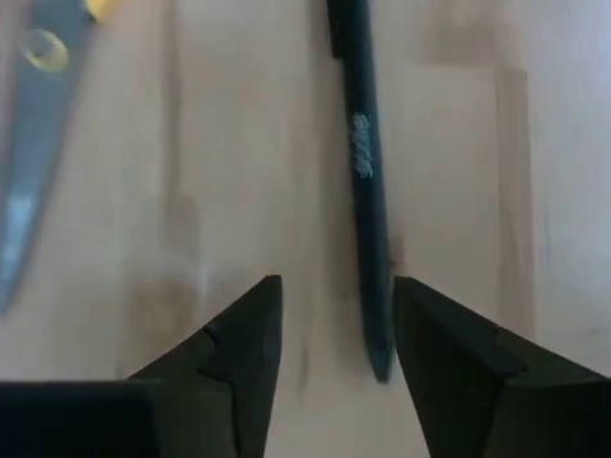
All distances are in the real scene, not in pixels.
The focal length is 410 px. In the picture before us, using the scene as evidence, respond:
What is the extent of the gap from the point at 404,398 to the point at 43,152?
136mm

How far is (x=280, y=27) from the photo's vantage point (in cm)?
13.7

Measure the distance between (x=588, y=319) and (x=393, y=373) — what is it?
0.230 ft

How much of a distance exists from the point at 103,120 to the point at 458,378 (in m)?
0.123

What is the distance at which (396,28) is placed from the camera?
0.141m

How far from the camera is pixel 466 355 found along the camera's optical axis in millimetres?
71

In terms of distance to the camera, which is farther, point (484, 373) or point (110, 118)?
point (110, 118)

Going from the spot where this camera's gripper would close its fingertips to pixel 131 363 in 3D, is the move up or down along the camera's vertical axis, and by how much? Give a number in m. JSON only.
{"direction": "down", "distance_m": 0.023}

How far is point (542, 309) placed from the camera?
0.453 ft

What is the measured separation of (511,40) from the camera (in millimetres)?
144

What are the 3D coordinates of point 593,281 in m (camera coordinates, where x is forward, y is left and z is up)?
(0.140, -0.099, -0.018)

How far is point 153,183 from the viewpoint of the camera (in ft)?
0.427

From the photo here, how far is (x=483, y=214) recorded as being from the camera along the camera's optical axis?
0.455 feet

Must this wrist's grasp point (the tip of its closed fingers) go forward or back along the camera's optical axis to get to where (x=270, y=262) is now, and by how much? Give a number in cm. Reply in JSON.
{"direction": "forward", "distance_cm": 2.2}

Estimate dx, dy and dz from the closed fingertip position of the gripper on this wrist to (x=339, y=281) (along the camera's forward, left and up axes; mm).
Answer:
(24, 0, 1)

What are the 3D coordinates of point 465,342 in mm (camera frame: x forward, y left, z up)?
(71, -28, -20)

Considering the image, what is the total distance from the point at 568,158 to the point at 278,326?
120mm

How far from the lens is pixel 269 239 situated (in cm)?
13.2

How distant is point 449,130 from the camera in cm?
14.0

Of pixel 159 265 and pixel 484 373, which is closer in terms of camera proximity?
pixel 484 373

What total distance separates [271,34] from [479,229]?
0.311 feet

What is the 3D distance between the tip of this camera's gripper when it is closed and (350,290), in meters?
0.024

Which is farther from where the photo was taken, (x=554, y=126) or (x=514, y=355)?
(x=554, y=126)

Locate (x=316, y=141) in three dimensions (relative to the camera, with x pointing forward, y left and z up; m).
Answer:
(0.135, -0.004, 0.028)

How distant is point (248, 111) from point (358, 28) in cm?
4.4
